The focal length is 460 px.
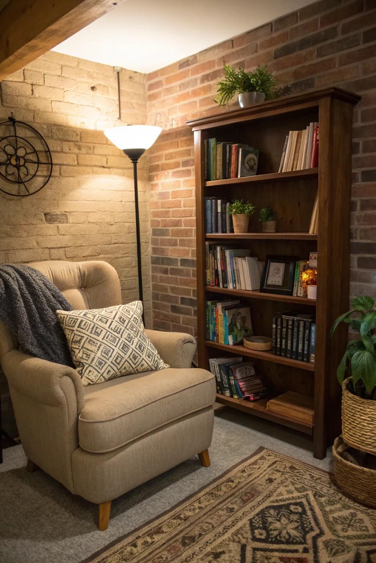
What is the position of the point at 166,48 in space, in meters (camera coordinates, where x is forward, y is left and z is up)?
(3.06, 0.14, 1.53)

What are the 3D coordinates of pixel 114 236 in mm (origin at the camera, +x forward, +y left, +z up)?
(3426, 540, 329)

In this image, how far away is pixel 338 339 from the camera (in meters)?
2.42

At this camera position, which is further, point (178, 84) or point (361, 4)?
point (178, 84)

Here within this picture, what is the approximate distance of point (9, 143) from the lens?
283 cm

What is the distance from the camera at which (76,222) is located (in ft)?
10.5

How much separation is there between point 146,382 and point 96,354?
29 centimetres

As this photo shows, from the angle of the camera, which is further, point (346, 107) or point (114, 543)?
point (346, 107)

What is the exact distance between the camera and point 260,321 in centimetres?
298

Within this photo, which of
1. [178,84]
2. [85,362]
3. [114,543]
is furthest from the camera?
[178,84]

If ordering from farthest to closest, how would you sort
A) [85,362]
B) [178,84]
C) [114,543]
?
[178,84]
[85,362]
[114,543]

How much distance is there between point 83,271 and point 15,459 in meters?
1.10

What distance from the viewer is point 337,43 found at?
240 centimetres

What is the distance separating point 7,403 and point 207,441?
1.32 m

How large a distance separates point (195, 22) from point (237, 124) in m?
0.61

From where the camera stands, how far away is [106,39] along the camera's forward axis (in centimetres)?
287

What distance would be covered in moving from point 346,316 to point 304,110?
1.10m

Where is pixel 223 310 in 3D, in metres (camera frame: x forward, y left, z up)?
(2.89, -0.22, -0.18)

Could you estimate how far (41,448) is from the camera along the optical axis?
2.12 meters

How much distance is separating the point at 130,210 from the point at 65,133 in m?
0.72

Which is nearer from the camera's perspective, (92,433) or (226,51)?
(92,433)

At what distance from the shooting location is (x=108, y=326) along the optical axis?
2.33m

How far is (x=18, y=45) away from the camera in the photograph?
208 cm
